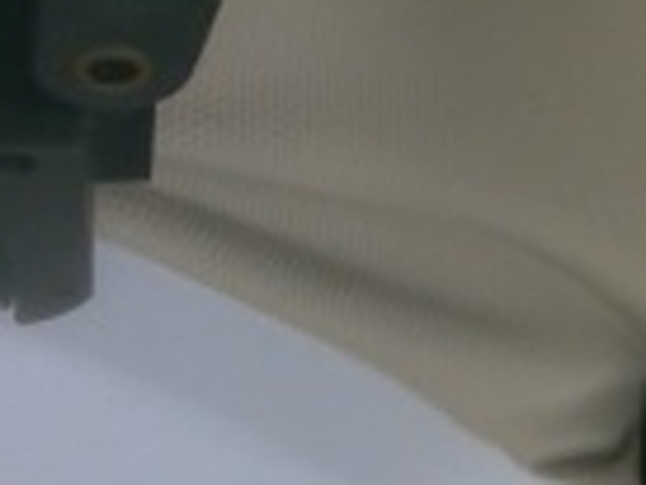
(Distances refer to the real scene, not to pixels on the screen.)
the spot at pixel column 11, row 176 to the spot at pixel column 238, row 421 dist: 168 millimetres
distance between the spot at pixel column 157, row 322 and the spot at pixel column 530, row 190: 87 millimetres
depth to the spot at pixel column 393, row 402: 255 millimetres
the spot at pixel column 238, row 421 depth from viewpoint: 239 millimetres
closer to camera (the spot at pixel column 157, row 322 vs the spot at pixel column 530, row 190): the spot at pixel column 530, row 190
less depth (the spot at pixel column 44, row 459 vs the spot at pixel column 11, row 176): the spot at pixel column 11, row 176
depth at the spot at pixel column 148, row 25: 64 millimetres
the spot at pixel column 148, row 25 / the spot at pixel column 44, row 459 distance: 178 millimetres
